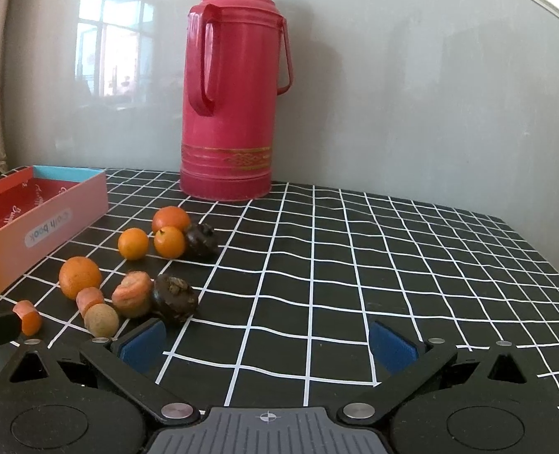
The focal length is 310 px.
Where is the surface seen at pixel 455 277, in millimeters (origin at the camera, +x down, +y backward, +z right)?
(56, -319, 208)

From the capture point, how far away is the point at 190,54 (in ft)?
1.11

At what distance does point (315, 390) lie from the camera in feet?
0.58

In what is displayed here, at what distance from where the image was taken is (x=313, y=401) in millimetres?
168

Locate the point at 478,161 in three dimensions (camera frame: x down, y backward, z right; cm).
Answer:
(-13.9, -52.8, 40.6)

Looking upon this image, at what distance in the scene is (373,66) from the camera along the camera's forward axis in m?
0.49

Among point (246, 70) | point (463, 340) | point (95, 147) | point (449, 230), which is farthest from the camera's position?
point (95, 147)

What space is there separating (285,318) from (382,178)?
413 millimetres

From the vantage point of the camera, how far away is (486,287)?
1.004ft

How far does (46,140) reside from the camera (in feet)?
1.91

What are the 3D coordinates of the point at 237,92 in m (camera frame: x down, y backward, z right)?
(-0.183, -0.391, -0.056)

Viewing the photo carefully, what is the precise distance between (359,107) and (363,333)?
1.393 ft

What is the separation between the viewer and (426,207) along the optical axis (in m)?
0.53

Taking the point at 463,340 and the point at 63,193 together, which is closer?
the point at 463,340

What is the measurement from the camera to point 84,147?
1.922 feet

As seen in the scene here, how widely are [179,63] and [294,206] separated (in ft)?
1.18

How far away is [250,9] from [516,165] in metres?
0.60

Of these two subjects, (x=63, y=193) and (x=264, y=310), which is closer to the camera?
(x=264, y=310)

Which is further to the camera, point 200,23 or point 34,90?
point 34,90

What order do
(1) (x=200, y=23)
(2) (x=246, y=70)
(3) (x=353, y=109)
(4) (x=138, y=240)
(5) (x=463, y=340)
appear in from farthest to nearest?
(3) (x=353, y=109) > (2) (x=246, y=70) > (1) (x=200, y=23) > (4) (x=138, y=240) > (5) (x=463, y=340)

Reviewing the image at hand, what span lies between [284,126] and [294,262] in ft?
1.03

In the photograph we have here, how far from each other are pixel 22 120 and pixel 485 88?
42.35 inches

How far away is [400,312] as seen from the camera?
256 millimetres
